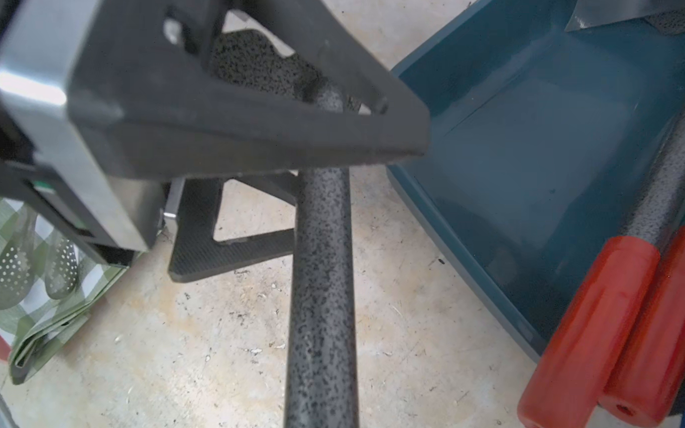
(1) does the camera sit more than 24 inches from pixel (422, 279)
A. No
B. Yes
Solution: A
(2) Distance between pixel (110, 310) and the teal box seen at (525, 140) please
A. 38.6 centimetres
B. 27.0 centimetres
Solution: A
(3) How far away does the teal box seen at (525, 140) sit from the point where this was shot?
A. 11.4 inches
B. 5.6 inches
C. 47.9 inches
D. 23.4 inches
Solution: A
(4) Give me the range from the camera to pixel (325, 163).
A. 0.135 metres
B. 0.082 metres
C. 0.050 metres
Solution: B
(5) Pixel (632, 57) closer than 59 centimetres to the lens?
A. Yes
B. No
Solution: A
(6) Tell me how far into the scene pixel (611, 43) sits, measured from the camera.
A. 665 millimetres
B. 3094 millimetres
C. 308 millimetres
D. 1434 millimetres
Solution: C
